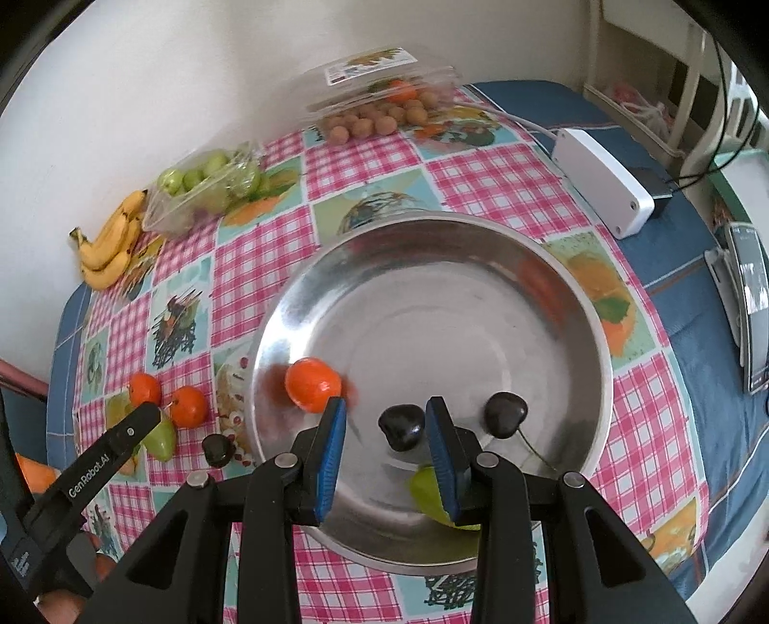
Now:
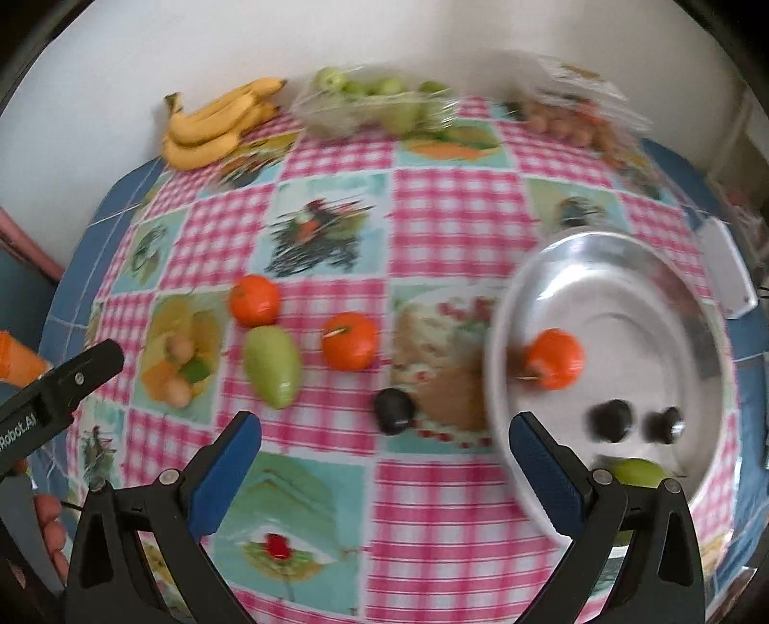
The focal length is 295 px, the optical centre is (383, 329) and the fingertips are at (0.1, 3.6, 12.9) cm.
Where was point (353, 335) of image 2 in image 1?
[181, 403]
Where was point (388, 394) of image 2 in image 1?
[209, 439]
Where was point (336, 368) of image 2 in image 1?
[187, 427]
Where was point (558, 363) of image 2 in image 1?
[298, 392]
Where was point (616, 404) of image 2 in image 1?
[387, 413]
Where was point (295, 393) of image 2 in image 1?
[173, 449]
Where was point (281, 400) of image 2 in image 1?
[163, 455]
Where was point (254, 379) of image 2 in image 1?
[147, 446]
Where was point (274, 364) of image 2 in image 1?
[153, 433]
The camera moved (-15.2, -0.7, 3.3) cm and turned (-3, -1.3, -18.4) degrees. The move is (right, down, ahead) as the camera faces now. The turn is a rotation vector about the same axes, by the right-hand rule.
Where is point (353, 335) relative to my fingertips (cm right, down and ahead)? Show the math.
Match in image 1: (181, 403)
Lens distortion: too large to triangulate
Depth ≈ 16.7 cm
Right of the camera = (x − centre x) × depth / focal length = (353 − 383) × 16.7 / 295 = -1.7 cm
Down from the camera = (y − centre y) × depth / focal length = (335 − 329) × 16.7 / 295 = 0.3 cm
Offset = (right, down, depth) − fingertips = (-1.7, 0.3, 16.7) − (0.1, 3.6, 12.9) = (-1.8, -3.3, 3.8) cm
Would the fingertips close on that exact spot? no
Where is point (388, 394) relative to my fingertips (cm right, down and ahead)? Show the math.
Match in image 1: (209, 439)
Lens distortion: too large to triangulate
Depth ≈ 16.1 cm
Right of the camera = (x − centre x) × depth / focal length = (388 − 383) × 16.1 / 295 = 0.3 cm
Down from the camera = (y − centre y) × depth / focal length = (394 − 329) × 16.1 / 295 = 3.5 cm
Offset = (right, down, depth) − fingertips = (0.3, 3.5, 16.1) − (0.1, 3.6, 12.9) = (0.2, -0.1, 3.2) cm
Would the fingertips close on that exact spot? no
